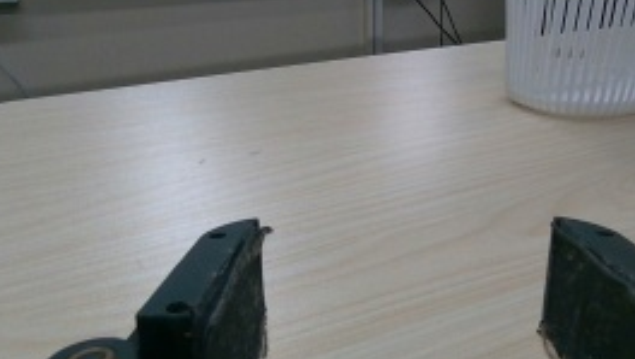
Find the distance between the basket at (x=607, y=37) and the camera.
34.5cm

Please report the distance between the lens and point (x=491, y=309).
20.2cm

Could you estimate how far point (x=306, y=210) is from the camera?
28.3cm

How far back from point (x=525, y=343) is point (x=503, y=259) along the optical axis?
4.7cm

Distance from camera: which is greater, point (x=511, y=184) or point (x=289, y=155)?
point (x=289, y=155)

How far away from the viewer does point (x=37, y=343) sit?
20.4cm

